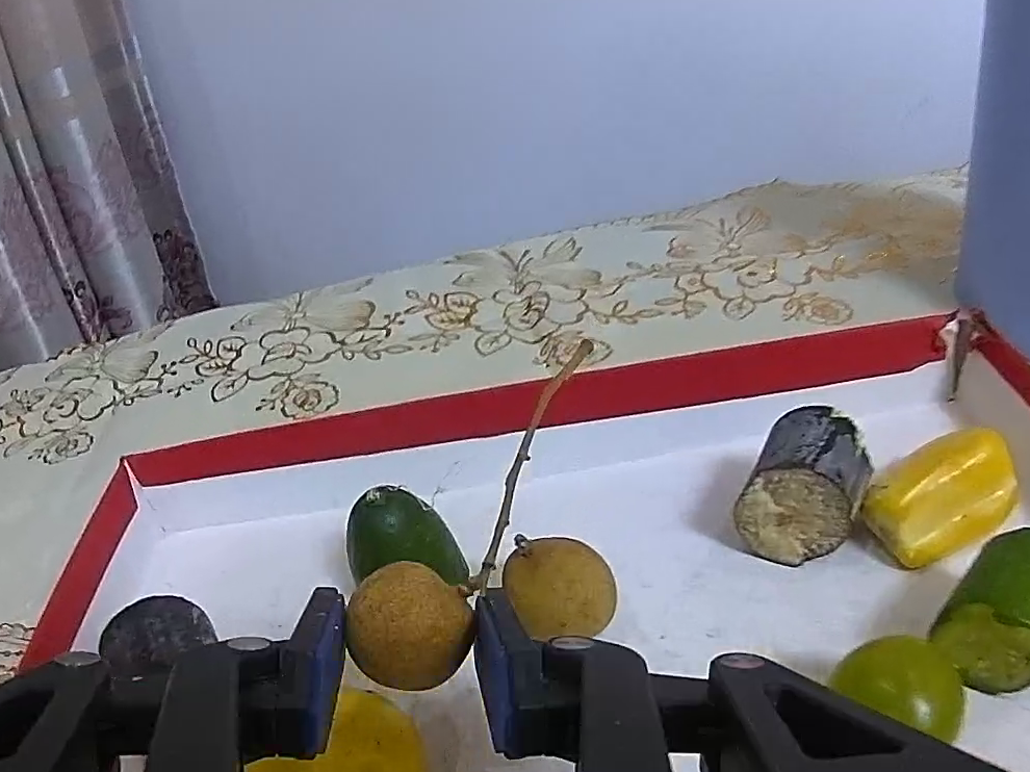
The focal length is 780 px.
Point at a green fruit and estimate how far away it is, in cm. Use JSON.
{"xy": [404, 535], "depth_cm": 20.2}
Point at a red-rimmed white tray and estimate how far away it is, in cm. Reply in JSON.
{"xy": [310, 434], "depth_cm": 26.4}
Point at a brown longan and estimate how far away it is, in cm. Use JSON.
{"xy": [409, 622], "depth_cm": 12.7}
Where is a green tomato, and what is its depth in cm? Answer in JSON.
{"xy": [899, 685], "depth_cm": 13.2}
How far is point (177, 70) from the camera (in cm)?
102.4
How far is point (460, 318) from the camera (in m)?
0.379
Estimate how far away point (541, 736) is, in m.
0.094
